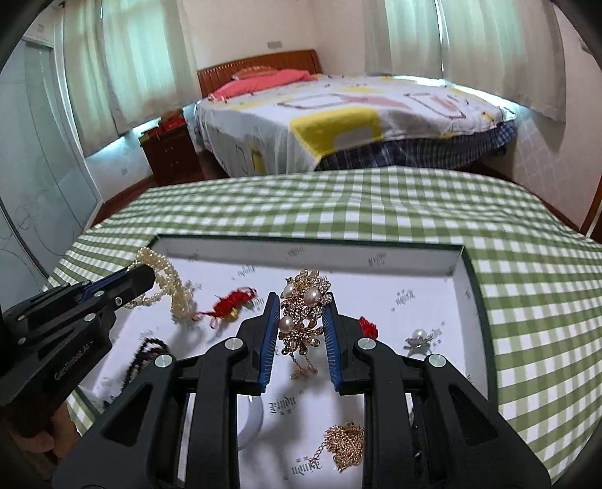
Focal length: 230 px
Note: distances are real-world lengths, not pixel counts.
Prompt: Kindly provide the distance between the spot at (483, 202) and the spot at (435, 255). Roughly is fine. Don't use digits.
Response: Twenty-three centimetres

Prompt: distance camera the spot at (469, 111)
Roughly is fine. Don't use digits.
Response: Sixty-nine centimetres

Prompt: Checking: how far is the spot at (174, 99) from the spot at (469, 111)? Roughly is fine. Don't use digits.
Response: Two hundred thirty-two centimetres

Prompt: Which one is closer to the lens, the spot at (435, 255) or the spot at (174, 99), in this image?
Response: The spot at (435, 255)

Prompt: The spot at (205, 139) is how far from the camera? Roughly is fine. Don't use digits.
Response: One hundred sixty-three centimetres

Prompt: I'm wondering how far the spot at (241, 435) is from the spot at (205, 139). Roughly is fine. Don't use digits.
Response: One hundred ninety-four centimetres

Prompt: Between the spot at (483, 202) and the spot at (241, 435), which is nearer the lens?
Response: The spot at (241, 435)

